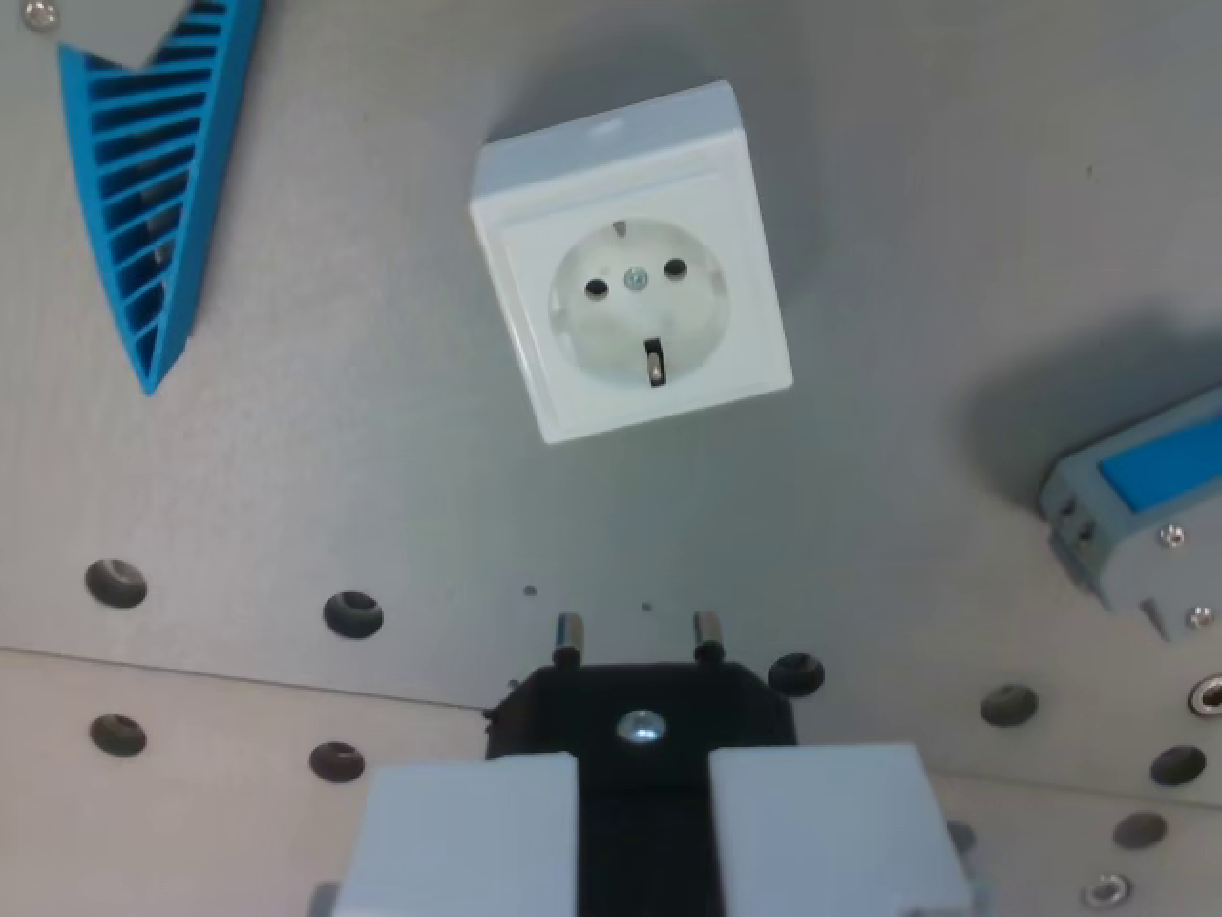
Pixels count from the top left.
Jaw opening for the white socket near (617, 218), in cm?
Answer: Roughly 5.8 cm.
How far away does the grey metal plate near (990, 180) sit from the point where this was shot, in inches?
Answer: The camera is 11.6 in from the grey metal plate near (990, 180).
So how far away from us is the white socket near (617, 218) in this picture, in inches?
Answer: 9.6 in, roughly.
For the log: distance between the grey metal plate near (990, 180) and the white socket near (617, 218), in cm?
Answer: Around 10.9 cm, point to point.
